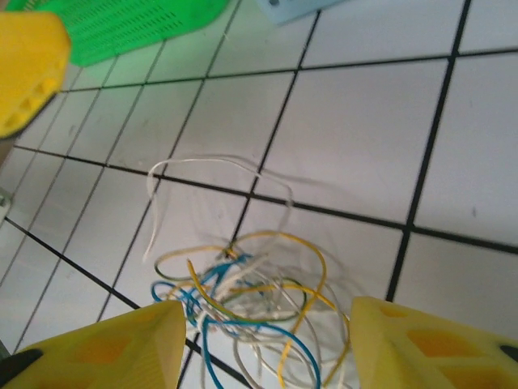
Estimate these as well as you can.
From where this photo was taken, how far away is the green basket seen at [105, 28]?
Options: 0.346 metres | 1.126 metres | 0.513 metres | 0.760 metres

0.346 metres

Relative to the hand, does the green basket seen at [105, 28] fall on the left or right?
Options: right | left

left

What is the forward (approach-axis) distance from the jaw tips to the light blue basket seen at [281, 11]?
Options: 0.713 metres | 0.118 metres | 0.392 metres | 0.216 metres

0.216 metres

Looking at the image, is the light blue basket seen at [281, 11] situated on the gripper's left or right?
Options: right | left

right

